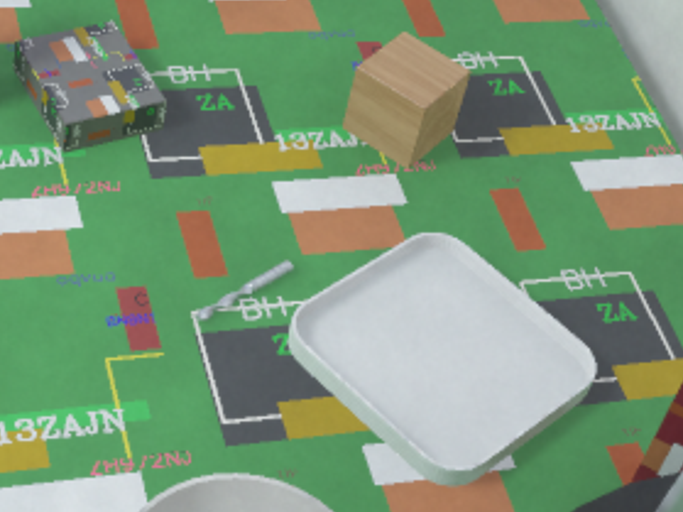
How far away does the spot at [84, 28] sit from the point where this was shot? The photo places the spot at [84, 28] at a depth of 1.095 m.
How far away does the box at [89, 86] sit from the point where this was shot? The photo places the box at [89, 86] at a depth of 1.057 m.
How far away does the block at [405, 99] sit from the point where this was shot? The photo places the block at [405, 99] at a depth of 1.062 m.
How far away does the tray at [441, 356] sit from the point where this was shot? The photo places the tray at [441, 356] at a depth of 0.984 m.
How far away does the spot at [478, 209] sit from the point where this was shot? The photo places the spot at [478, 209] at a depth of 1.081 m.
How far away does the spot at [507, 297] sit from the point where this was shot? The photo places the spot at [507, 297] at a depth of 1.024 m.
